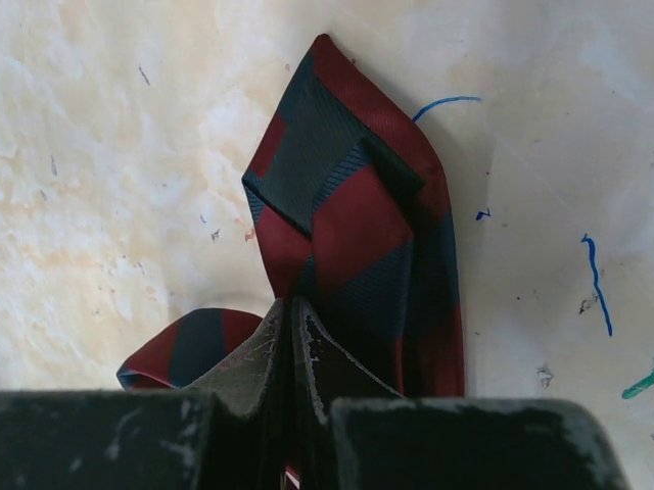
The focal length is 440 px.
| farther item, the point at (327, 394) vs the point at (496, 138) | The point at (496, 138). |
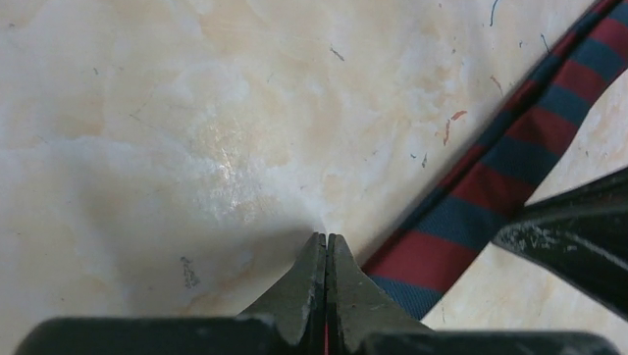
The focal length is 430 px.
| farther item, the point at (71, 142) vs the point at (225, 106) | The point at (225, 106). |
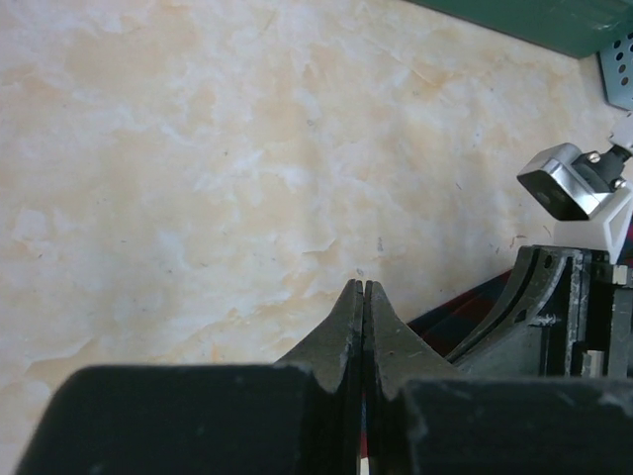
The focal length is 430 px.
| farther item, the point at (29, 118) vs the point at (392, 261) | The point at (392, 261). |
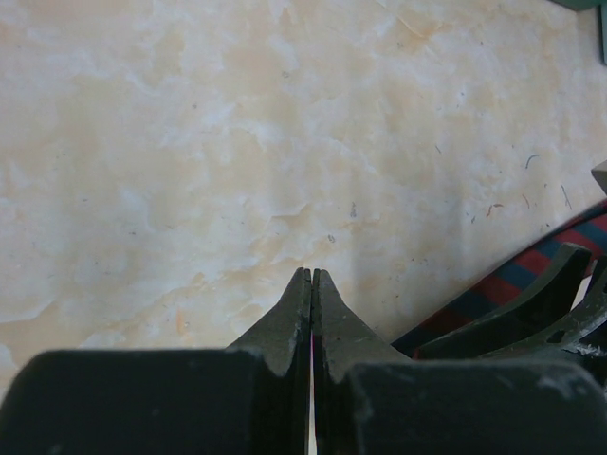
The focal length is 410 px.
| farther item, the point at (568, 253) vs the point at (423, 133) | The point at (423, 133). |
